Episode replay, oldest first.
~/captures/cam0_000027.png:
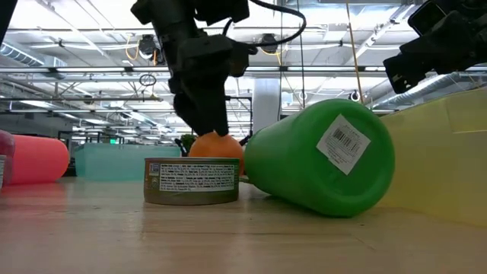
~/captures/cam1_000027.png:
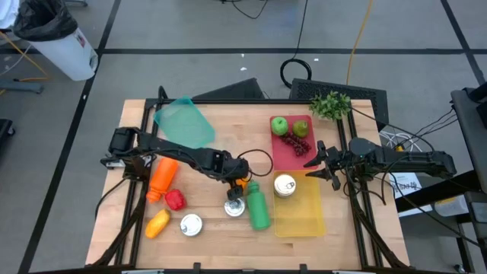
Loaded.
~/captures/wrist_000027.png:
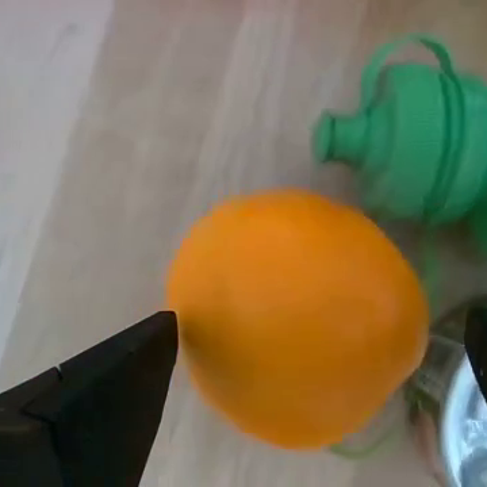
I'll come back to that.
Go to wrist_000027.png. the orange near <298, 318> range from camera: 106 millimetres
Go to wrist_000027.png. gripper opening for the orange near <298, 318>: 71 millimetres
